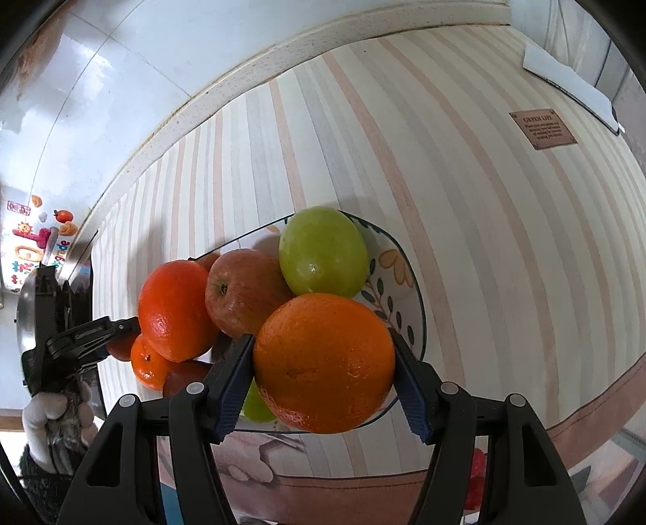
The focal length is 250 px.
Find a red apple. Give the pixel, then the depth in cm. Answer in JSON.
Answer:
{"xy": [242, 290], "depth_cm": 13.9}

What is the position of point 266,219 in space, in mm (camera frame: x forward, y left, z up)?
(223, 50, 51)

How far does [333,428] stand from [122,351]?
0.867ft

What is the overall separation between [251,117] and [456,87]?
24.4cm

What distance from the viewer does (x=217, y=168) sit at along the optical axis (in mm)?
267

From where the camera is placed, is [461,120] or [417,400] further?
[461,120]

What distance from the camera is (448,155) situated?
0.171 metres

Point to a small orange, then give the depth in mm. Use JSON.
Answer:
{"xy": [149, 366], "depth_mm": 177}

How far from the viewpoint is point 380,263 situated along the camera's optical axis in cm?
16.1

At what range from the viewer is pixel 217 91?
26.6 cm

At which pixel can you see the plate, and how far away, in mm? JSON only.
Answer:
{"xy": [408, 290], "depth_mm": 144}

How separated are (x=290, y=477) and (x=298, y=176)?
281 mm

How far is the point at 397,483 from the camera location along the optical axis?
0.462 ft

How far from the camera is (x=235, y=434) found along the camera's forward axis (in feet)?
0.648

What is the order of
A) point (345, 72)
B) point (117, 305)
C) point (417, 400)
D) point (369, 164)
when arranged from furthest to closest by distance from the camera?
point (117, 305)
point (345, 72)
point (369, 164)
point (417, 400)

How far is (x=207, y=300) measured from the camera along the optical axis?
146 mm

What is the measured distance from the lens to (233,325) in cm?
14.3

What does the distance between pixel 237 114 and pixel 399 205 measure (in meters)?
0.259

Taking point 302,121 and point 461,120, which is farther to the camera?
point 302,121

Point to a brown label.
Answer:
(540, 129)

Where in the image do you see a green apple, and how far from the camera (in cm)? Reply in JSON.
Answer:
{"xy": [323, 250], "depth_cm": 13.3}

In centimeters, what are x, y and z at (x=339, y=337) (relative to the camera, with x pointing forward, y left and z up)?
(8.5, -0.6, -2.2)
